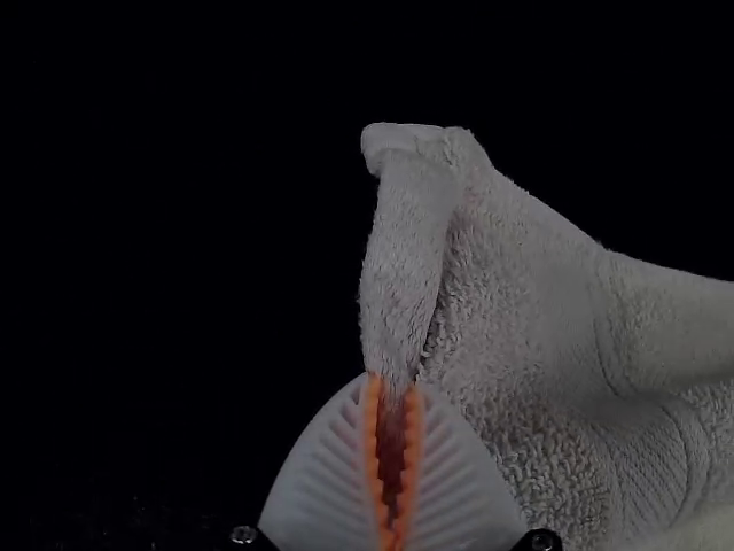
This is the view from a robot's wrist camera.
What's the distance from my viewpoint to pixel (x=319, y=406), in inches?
About 7.5 in
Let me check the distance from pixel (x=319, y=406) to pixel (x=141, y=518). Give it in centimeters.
About 6.9 cm
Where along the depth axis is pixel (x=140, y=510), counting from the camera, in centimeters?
About 17.1 cm
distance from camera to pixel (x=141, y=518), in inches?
About 6.7 in
